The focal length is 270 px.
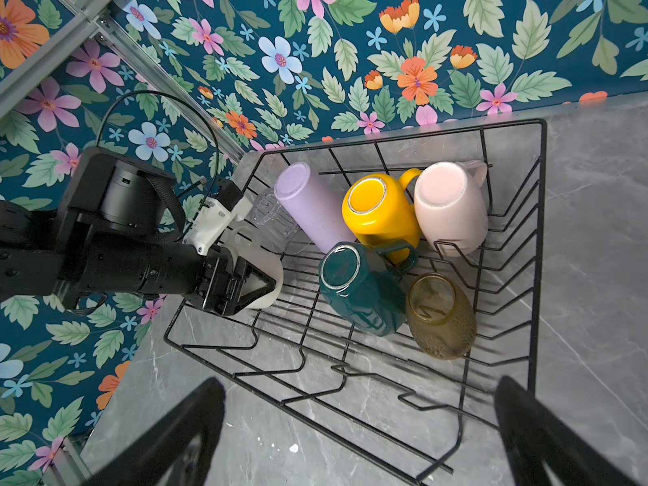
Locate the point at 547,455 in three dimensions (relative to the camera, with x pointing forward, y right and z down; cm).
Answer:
(6.2, 5.5, 4.9)

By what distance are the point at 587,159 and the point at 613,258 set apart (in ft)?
0.444

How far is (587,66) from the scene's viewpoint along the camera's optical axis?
1.086ft

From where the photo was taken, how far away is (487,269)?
0.308 meters

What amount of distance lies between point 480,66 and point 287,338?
1.662 ft

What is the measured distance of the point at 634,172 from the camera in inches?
11.06

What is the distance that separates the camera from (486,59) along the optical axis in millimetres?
382

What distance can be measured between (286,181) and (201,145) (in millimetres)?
575

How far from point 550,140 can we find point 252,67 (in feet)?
1.849

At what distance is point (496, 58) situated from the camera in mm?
375

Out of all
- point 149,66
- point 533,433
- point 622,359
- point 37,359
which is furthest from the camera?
point 149,66

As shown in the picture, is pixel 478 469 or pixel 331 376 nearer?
pixel 478 469

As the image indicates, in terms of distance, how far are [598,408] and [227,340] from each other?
1.703 feet

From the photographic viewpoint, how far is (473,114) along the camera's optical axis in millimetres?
462

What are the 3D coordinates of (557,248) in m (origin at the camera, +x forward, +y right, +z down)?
(0.296, 0.280, 0.007)

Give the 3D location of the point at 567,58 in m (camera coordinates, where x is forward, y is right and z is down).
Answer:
(0.335, 0.341, -0.244)

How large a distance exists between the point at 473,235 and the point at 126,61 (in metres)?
0.820

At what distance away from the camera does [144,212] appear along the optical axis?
285mm

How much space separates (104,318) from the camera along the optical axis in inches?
27.23

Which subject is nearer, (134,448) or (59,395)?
(134,448)

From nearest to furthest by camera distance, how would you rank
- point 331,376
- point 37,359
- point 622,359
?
1. point 622,359
2. point 331,376
3. point 37,359

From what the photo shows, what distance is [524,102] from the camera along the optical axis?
0.407 m

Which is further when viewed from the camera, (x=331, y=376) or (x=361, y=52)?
(x=361, y=52)
